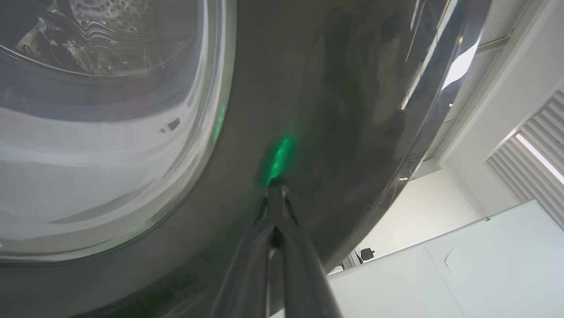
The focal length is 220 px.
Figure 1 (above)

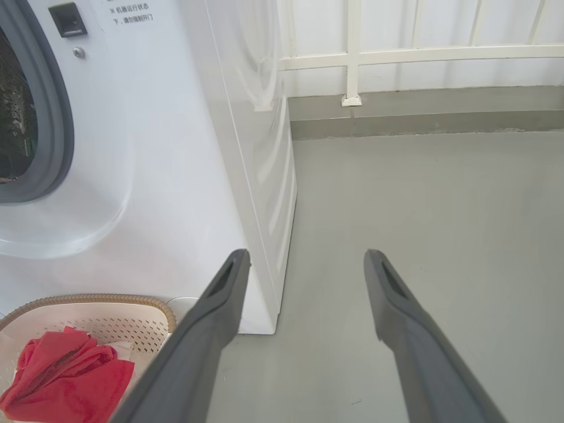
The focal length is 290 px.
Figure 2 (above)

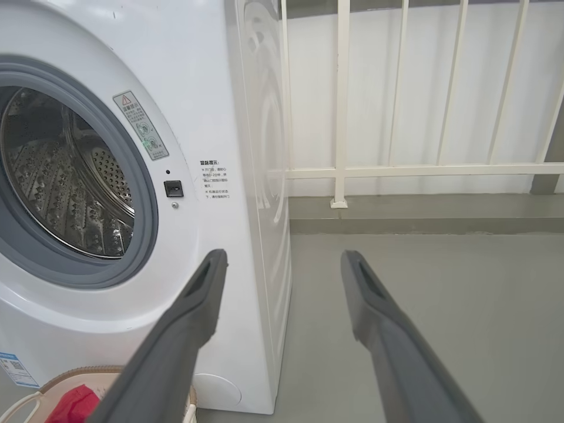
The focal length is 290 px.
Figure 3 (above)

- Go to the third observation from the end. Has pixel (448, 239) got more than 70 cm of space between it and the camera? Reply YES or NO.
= YES
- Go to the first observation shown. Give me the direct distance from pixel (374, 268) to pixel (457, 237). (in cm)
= 55
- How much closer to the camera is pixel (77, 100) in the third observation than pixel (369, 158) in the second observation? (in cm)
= 57
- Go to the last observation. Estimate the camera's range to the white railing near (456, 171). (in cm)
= 114
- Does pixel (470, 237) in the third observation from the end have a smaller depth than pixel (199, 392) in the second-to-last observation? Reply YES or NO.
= NO
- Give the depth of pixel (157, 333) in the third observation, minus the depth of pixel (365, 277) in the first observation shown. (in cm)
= -132
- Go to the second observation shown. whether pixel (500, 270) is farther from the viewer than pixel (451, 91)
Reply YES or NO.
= NO
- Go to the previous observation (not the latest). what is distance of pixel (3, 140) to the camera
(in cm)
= 32
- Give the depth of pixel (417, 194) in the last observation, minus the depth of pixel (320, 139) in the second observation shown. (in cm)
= 28
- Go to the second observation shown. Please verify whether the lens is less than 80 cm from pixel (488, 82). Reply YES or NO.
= NO
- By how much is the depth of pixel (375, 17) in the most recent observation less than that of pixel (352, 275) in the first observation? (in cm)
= 37
